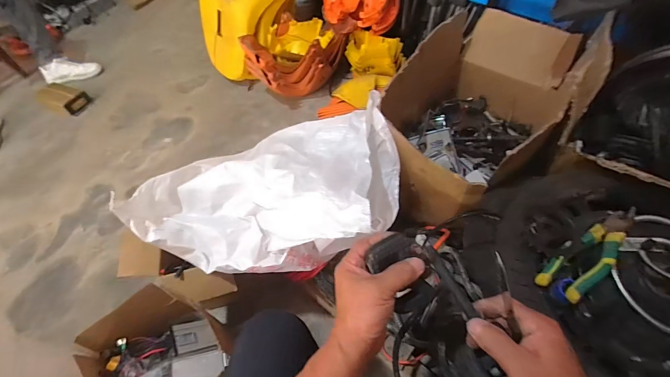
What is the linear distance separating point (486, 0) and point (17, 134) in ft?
6.241

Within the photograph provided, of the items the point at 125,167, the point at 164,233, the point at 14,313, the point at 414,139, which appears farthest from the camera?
the point at 125,167

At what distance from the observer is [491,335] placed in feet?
1.001

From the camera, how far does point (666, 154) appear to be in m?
0.602

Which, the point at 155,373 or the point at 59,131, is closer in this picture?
the point at 155,373

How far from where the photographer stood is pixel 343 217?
0.461 meters

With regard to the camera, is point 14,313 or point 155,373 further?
point 14,313

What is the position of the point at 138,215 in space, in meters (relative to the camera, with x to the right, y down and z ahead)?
(-0.338, 0.047, 0.544)

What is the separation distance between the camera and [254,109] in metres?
1.408

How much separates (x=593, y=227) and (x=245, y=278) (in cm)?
84.0

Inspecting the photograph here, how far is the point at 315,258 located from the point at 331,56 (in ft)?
3.262

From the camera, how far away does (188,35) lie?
5.784ft

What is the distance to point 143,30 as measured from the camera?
1841 millimetres

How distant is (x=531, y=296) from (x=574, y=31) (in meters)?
0.795

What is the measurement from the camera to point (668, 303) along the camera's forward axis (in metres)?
0.392

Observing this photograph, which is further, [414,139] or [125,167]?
[125,167]

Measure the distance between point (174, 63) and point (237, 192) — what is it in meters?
1.380

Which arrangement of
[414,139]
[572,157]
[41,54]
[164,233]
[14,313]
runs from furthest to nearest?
[41,54] → [14,313] → [414,139] → [572,157] → [164,233]

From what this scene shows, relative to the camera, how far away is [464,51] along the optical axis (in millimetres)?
992

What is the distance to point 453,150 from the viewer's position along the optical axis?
800mm

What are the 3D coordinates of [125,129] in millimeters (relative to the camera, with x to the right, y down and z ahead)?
(-897, -254, 1355)

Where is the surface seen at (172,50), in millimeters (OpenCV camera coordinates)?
(-871, -740, 1695)

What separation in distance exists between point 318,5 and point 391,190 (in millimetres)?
1142
